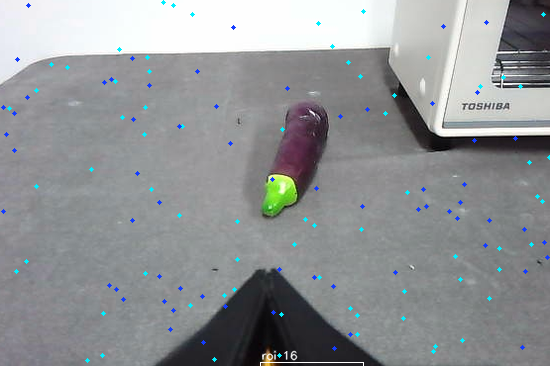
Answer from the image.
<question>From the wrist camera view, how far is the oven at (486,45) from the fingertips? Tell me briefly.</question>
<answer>About 33.3 cm straight-line.</answer>
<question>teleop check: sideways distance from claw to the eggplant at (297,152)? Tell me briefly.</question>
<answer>2.6 cm right.</answer>
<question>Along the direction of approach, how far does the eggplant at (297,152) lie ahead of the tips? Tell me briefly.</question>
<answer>Approx. 26.8 cm.</answer>
